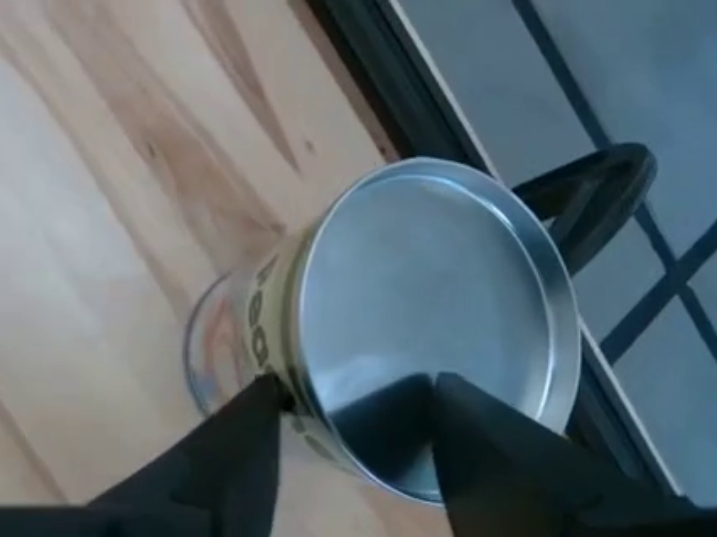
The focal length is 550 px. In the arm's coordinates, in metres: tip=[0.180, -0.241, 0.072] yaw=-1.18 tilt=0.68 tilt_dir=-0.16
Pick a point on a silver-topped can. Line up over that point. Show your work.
Silver-topped can: pixel (432, 321)
Where the gripper would land: (353, 399)
Gap right in the image ≈ 0.020 m
Gap up in the image ≈ 0.017 m
Image right, in the arm's axes = (cos(yaw), sin(yaw)) = (cos(-1.18), sin(-1.18)) = (0.381, -0.925)
Image up, in the arm's axes = (-sin(yaw), cos(yaw)) = (0.925, 0.381)
Move = gap right × image right + gap up × image up = 0.020 × (0.381, -0.925) + 0.017 × (0.925, 0.381) = (0.023, -0.012) m
New position = tip + move = (0.180, -0.241) + (0.023, -0.012) = (0.203, -0.253) m
Length of the move = √(0.023² + (-0.012)²) = 0.026 m
Lined up to begin with (within 0.02 m)? 0.026 ≥ 0.02, so no
